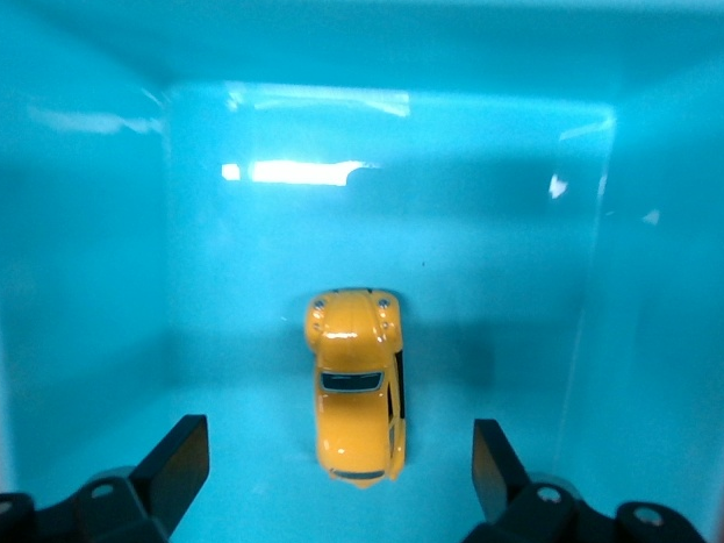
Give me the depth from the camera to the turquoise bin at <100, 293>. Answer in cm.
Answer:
Close to 19.0 centimetres.
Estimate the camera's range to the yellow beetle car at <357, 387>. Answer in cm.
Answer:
Roughly 20.6 centimetres.
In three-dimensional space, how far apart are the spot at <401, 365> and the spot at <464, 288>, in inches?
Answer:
Somewhere around 1.9 inches.
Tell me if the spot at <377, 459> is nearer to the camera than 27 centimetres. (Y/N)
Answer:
Y
